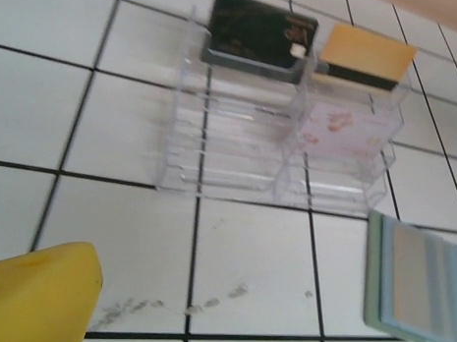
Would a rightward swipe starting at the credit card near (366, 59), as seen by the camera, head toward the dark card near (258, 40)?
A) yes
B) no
B)
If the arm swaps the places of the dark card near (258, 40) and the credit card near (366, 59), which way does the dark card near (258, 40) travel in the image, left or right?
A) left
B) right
B)
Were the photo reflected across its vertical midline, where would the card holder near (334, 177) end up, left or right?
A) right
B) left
B)
